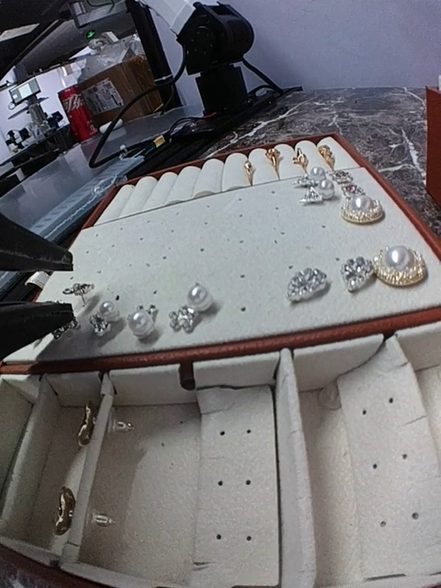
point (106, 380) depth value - 3.2 inches
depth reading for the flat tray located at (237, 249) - 4.1 inches
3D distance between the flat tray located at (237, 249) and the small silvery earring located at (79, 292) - 2.2 inches
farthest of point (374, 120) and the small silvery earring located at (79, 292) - point (374, 120)
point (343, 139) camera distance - 6.3 inches
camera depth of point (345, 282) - 3.1 inches
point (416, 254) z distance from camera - 3.0 inches
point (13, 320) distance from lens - 2.4 inches
